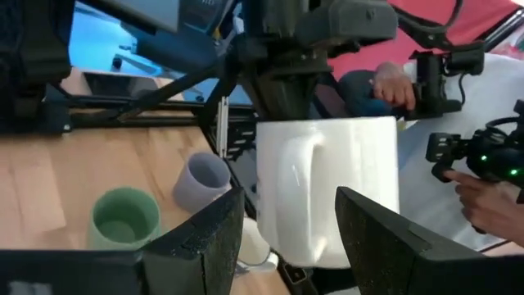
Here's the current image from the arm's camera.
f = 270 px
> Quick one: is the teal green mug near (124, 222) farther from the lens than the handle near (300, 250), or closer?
Farther
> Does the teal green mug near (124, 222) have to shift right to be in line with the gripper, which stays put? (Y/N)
Y
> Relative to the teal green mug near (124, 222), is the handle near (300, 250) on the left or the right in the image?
Right
